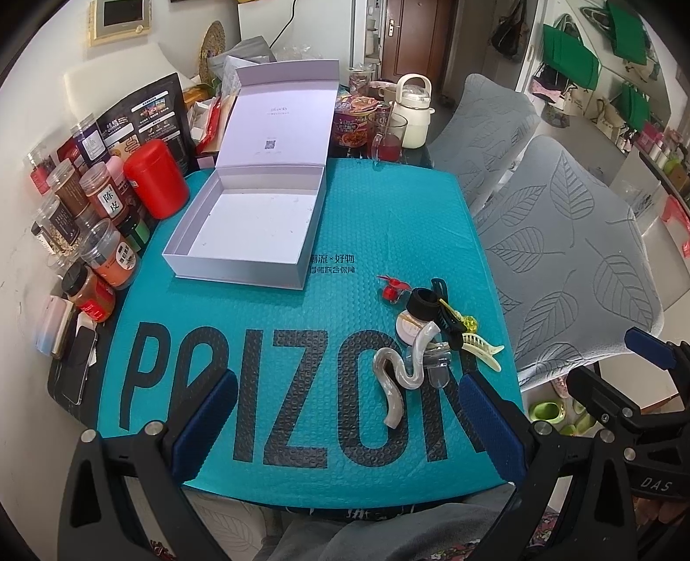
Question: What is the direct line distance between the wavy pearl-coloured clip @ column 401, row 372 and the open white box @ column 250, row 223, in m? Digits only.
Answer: 0.348

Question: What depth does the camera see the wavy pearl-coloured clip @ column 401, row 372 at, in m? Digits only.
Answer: 0.276

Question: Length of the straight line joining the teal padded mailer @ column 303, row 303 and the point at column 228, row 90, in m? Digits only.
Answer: 0.625

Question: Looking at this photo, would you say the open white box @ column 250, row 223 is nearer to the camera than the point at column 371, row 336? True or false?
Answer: False

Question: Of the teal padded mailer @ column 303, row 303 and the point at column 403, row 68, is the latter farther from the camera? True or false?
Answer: True

